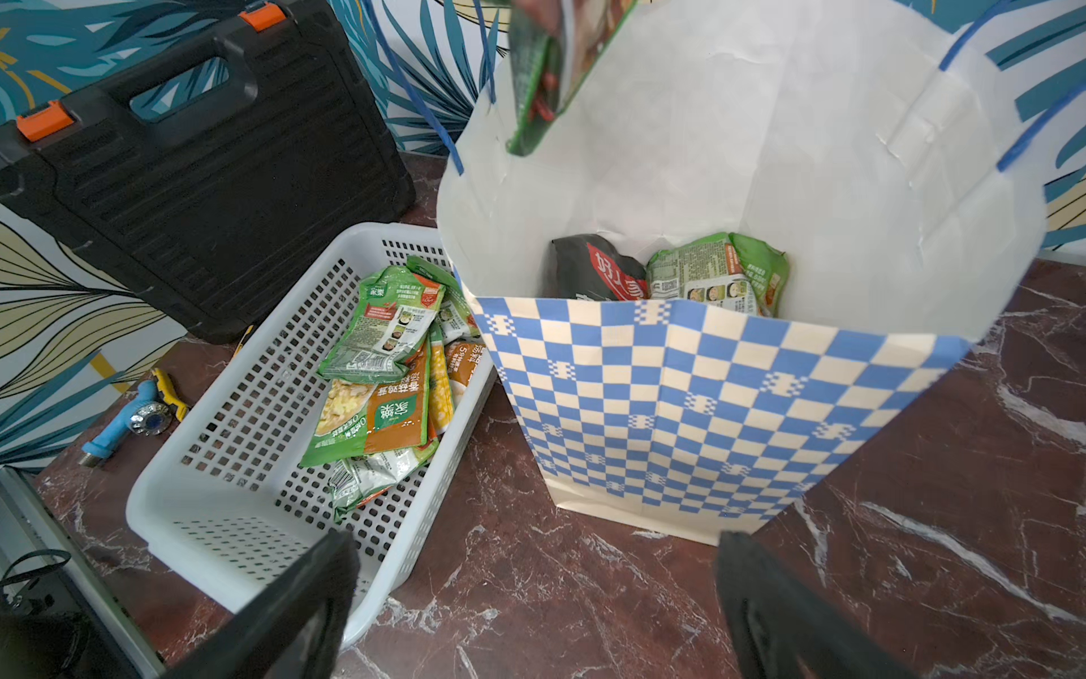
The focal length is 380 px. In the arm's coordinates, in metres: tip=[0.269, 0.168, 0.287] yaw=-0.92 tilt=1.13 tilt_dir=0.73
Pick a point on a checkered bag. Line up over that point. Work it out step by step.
Checkered bag: pixel (705, 399)
Going straight down, the gripper lands at: (589, 623)
Error right in the image ~ 0.064 m
Error up in the image ~ 0.062 m
Image right, in the arm's axes = (cos(yaw), sin(yaw)) = (cos(-0.92), sin(-0.92)) = (0.606, -0.796)
Image up, in the arm's axes = (-sin(yaw), cos(yaw)) = (0.796, 0.606)
Move = error right * image right + error up * image up = 0.064 * (0.606, -0.796) + 0.062 * (0.796, 0.606) = (0.088, -0.013) m
Goal = tip + move = (0.269, 0.168) + (0.088, -0.013) = (0.357, 0.155) m
Distance to move = sqrt(0.088**2 + (-0.013)**2) = 0.089 m
Lined up before moving (within 0.02 m)? 0.089 >= 0.02, so no
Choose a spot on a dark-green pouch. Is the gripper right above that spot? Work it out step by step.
Dark-green pouch: pixel (594, 271)
Going straight down, the gripper lands at: (589, 623)
Error right in the image ~ 0.030 m
Error up in the image ~ 0.262 m
Image right, in the arm's axes = (cos(yaw), sin(yaw)) = (cos(-0.92), sin(-0.92)) = (0.606, -0.796)
Image up, in the arm's axes = (-sin(yaw), cos(yaw)) = (0.796, 0.606)
Move = error right * image right + error up * image up = 0.030 * (0.606, -0.796) + 0.262 * (0.796, 0.606) = (0.227, 0.135) m
Goal = tip + move = (0.269, 0.168) + (0.227, 0.135) = (0.496, 0.303) m
Distance to move = sqrt(0.227**2 + 0.135**2) = 0.264 m
Lined up (within 0.02 m)? 0.264 >= 0.02, so no
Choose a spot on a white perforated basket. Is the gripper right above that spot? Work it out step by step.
White perforated basket: pixel (176, 517)
Going straight down, the gripper lands at: (589, 623)
Error right in the image ~ -0.353 m
Error up in the image ~ 0.065 m
Image right, in the arm's axes = (cos(yaw), sin(yaw)) = (cos(-0.92), sin(-0.92)) = (0.606, -0.796)
Image up, in the arm's axes = (-sin(yaw), cos(yaw)) = (0.796, 0.606)
Move = error right * image right + error up * image up = -0.353 * (0.606, -0.796) + 0.065 * (0.796, 0.606) = (-0.162, 0.320) m
Goal = tip + move = (0.269, 0.168) + (-0.162, 0.320) = (0.107, 0.488) m
Distance to move = sqrt((-0.162)**2 + 0.320**2) = 0.359 m
Lined up (within 0.02 m)? 0.359 >= 0.02, so no
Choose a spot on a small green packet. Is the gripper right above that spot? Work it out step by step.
Small green packet: pixel (717, 276)
Going straight down, the gripper lands at: (589, 623)
Error right in the image ~ 0.146 m
Error up in the image ~ 0.252 m
Image right, in the arm's axes = (cos(yaw), sin(yaw)) = (cos(-0.92), sin(-0.92)) = (0.606, -0.796)
Image up, in the arm's axes = (-sin(yaw), cos(yaw)) = (0.796, 0.606)
Move = error right * image right + error up * image up = 0.146 * (0.606, -0.796) + 0.252 * (0.796, 0.606) = (0.289, 0.036) m
Goal = tip + move = (0.269, 0.168) + (0.289, 0.036) = (0.558, 0.204) m
Distance to move = sqrt(0.289**2 + 0.036**2) = 0.291 m
Lined up (within 0.02 m)? 0.291 >= 0.02, so no
